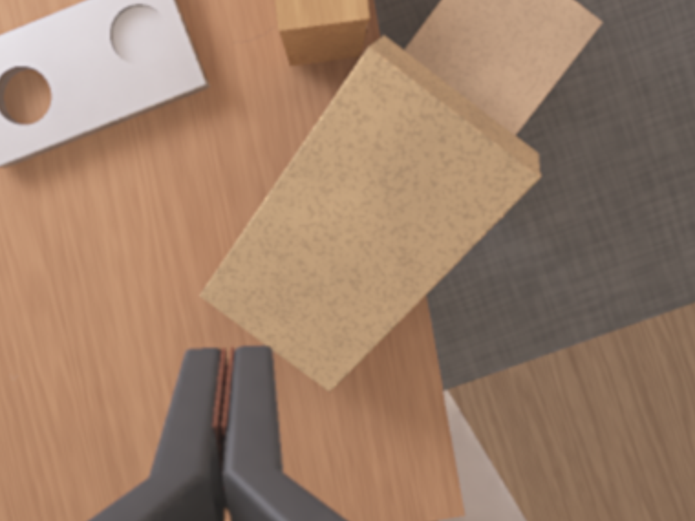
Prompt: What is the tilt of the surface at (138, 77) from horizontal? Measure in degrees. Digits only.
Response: 0

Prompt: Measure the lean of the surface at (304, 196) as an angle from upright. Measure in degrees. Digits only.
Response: 64

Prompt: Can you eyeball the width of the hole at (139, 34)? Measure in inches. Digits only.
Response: 1.1

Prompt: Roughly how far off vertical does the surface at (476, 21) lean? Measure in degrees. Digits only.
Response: 90

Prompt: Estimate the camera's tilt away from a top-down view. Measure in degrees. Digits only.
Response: 7

